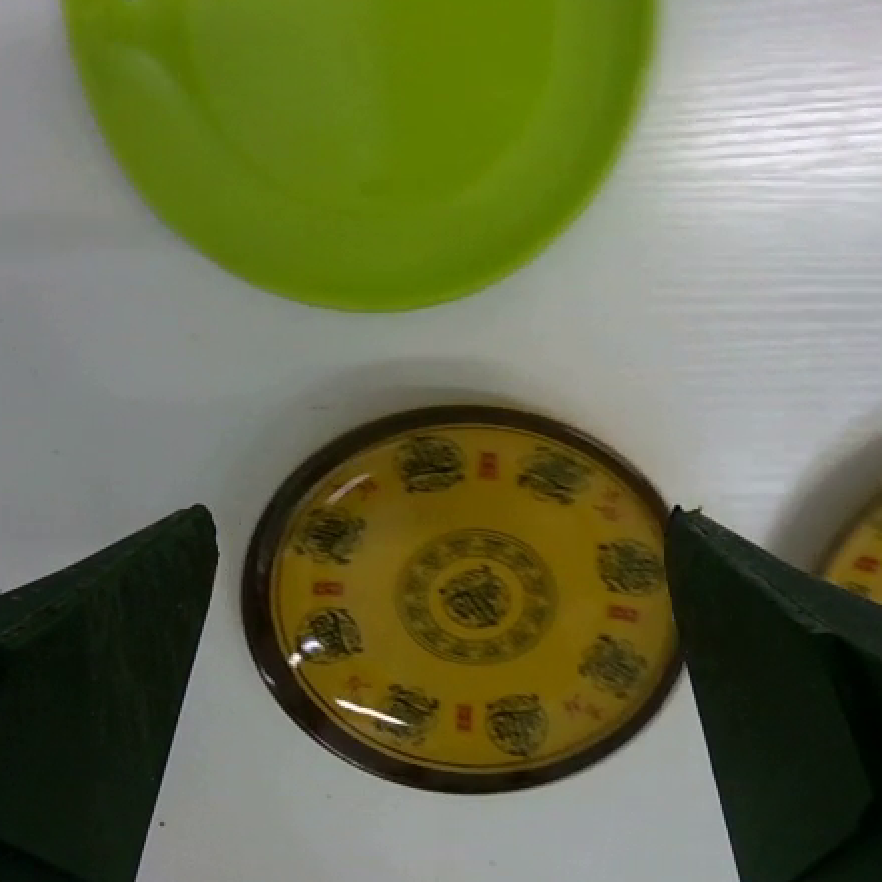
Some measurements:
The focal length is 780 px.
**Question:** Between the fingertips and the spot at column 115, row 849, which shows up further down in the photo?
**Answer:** The spot at column 115, row 849.

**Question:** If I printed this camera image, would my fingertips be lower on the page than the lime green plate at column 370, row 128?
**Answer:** Yes.

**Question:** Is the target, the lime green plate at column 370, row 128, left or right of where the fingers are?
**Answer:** Left.

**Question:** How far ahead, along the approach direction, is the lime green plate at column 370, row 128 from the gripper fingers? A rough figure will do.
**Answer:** 12 cm.

